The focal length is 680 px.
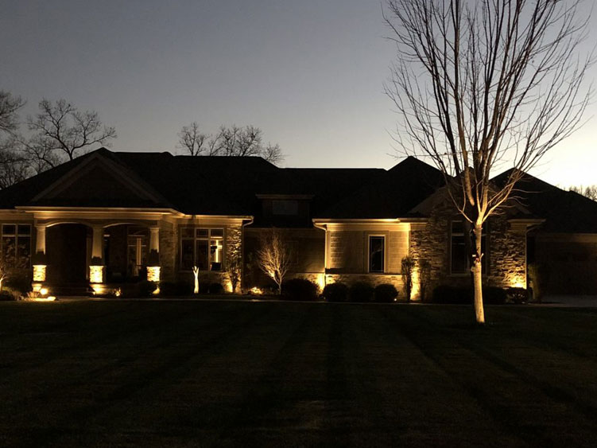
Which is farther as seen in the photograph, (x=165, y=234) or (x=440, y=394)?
(x=165, y=234)

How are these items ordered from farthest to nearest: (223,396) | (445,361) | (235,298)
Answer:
(235,298), (445,361), (223,396)

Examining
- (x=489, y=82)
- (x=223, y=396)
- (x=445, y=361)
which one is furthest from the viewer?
(x=489, y=82)

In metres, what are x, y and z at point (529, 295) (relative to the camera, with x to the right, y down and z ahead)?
(9.11, 2.83, 26.69)

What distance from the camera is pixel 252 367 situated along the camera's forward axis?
10.5 meters

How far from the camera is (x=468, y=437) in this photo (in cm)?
652

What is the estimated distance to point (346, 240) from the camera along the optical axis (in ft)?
92.3

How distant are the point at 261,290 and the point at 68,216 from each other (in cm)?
844

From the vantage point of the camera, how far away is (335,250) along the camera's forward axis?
28.2 metres

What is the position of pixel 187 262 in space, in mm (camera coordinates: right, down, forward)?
(-4885, 1711, 29729)

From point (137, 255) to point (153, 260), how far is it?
19.7ft

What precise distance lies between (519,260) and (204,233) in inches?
522

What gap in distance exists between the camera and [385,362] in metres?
11.1

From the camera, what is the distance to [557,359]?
1151 centimetres

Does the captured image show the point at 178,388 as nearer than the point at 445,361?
Yes

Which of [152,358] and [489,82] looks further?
[489,82]

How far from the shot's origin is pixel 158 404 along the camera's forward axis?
785 centimetres

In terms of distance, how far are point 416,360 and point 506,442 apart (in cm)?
503

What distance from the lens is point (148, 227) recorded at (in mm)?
27345

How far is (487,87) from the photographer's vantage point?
15.1m

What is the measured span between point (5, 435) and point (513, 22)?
13.0 m

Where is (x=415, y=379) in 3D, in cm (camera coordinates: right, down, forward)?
(165, 219, 956)

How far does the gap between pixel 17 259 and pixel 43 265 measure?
213cm
